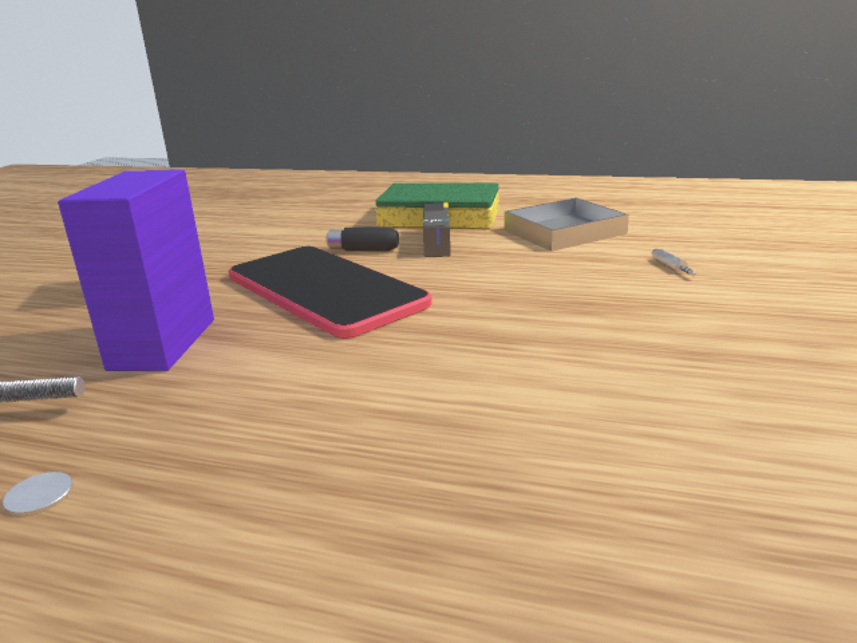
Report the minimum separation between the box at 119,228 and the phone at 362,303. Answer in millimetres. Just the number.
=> 37
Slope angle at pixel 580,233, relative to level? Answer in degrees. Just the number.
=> 90
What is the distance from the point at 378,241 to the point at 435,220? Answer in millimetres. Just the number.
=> 46
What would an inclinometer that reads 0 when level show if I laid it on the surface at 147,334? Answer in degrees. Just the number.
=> 90
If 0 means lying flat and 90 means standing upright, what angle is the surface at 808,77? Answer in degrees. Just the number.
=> 90
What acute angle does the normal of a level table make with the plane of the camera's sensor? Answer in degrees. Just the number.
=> 25
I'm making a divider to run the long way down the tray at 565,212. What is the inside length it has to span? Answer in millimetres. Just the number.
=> 68
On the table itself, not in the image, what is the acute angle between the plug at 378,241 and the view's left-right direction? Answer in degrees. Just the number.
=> 8
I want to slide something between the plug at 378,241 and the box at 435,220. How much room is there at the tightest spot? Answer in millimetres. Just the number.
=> 19
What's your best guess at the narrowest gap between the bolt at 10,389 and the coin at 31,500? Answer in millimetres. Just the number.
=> 48
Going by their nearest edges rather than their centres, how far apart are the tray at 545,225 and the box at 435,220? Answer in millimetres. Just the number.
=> 45
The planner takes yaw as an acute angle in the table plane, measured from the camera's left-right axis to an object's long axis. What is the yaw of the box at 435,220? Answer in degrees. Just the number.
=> 90
